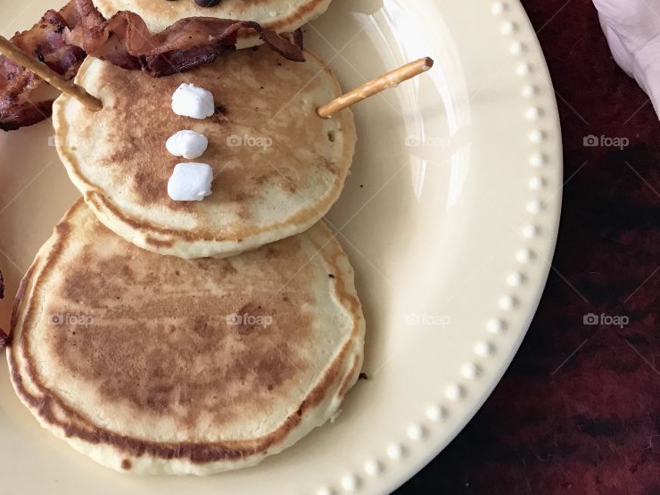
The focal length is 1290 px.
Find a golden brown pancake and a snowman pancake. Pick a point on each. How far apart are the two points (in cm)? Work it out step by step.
Golden brown pancake: pixel (183, 347), depth ≈ 42.4 cm
Snowman pancake: pixel (207, 151), depth ≈ 43.7 cm
Difference across the image ≈ 6.4 cm
Depth difference = 43.7 - 42.4 = 1.3 cm
Distance = √(difference across the image² + depth difference²) = √(6.4² + 1.3²) = 6.5 cm
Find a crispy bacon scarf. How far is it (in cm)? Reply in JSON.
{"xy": [33, 104], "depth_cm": 46.6}
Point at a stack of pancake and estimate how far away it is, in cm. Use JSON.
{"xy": [235, 251], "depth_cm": 42.9}
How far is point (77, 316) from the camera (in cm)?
42.9
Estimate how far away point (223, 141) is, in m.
0.440
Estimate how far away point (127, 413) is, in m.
0.416
